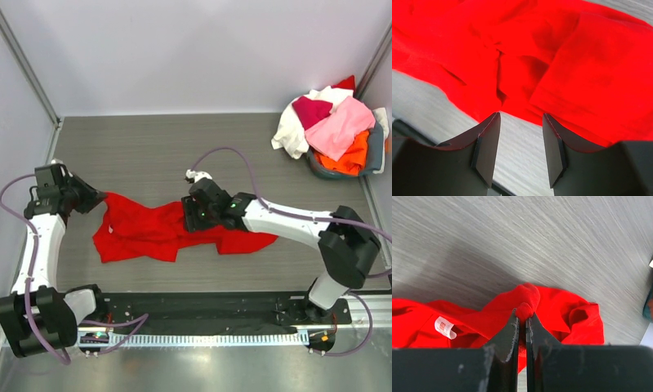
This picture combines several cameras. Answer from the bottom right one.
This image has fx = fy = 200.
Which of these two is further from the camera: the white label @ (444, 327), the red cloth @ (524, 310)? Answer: The white label.
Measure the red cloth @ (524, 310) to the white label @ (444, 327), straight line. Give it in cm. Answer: Approximately 14.9 cm.
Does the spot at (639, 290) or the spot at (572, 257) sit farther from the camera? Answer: The spot at (639, 290).
